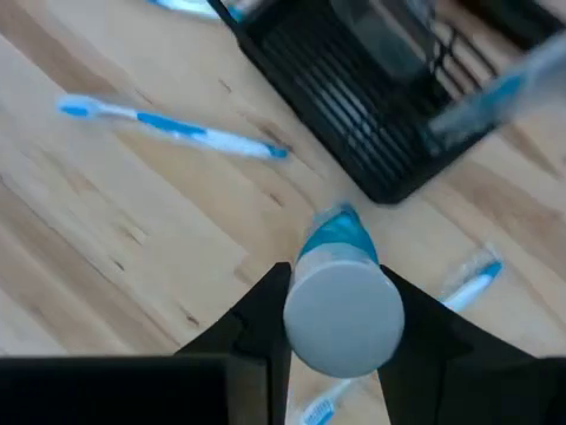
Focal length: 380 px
[INFO] the white cap near (342, 294) observed depth (m): 0.070
[INFO] deeper object, the point at (46, 263) vs the point at (471, 191): point at (46, 263)
[INFO] depth reading for the point at (283, 129) (m): 0.281
[INFO] real distance the point at (295, 96) to the white cap near (342, 294) (m): 0.217
[INFO] the point at (315, 103) depth (from camera) (m): 0.265
